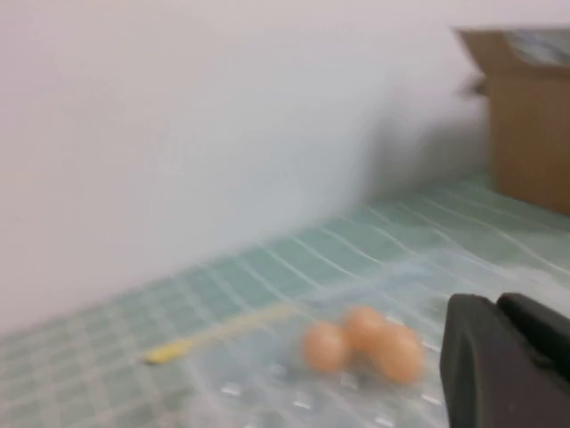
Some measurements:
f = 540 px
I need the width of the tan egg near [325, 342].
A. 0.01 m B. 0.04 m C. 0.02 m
B
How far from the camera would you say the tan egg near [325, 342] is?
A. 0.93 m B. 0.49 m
B
